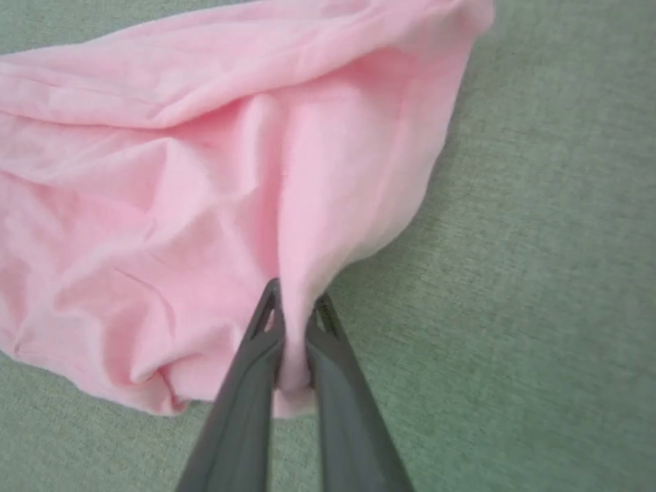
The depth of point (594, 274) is 8.8 cm.
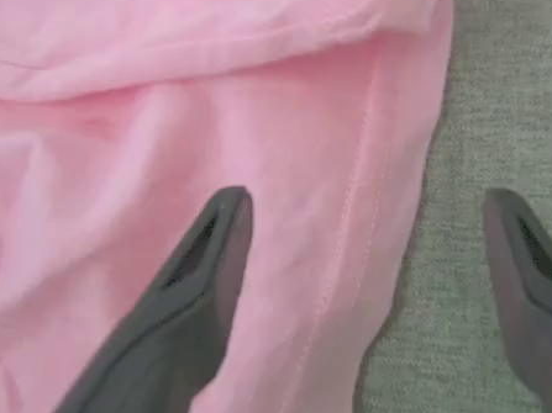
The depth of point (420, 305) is 13.4 cm.
